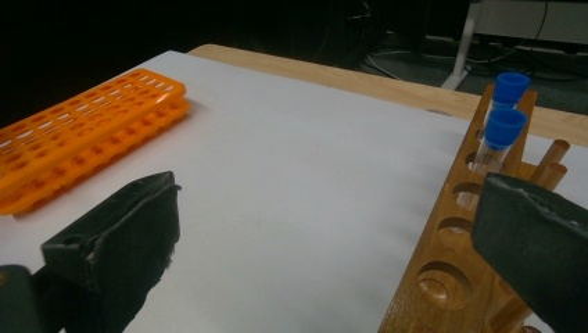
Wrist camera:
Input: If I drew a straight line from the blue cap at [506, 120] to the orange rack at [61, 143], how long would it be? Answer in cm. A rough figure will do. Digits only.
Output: 41
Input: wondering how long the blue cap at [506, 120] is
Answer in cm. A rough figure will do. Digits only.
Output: 2
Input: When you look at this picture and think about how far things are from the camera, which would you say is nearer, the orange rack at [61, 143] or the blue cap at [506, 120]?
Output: blue cap
